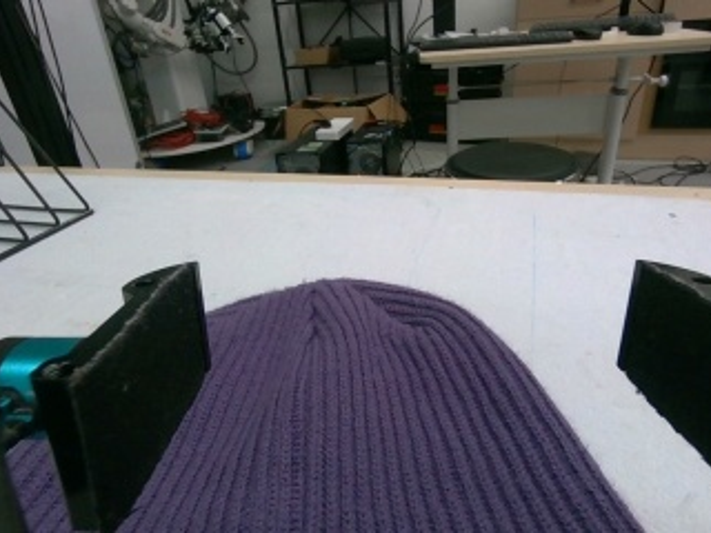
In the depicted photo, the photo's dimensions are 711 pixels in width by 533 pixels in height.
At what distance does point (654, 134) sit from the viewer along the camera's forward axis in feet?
7.501

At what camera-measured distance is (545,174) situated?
3.568ft

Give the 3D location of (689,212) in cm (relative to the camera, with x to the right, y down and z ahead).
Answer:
(23.9, -3.9, 34.0)

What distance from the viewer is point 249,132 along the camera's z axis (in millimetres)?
3046

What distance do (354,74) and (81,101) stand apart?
1.735m

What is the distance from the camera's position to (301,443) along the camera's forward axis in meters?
0.171

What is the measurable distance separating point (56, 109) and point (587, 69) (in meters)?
2.143

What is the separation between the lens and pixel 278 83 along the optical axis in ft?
11.096

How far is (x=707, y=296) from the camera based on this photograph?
78 millimetres

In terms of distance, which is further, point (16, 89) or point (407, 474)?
point (16, 89)

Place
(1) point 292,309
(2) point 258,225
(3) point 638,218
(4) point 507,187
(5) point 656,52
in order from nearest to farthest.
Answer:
(1) point 292,309
(3) point 638,218
(2) point 258,225
(4) point 507,187
(5) point 656,52

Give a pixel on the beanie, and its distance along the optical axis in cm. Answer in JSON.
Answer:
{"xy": [358, 400], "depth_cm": 18.6}

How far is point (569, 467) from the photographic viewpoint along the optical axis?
6.10 inches

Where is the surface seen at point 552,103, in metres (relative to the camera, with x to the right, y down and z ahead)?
(0.726, -0.603, 1.763)

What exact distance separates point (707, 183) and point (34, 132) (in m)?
2.505

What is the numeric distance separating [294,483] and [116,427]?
0.104m

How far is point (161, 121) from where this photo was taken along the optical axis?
305.9 centimetres

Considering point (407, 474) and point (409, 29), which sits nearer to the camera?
point (407, 474)
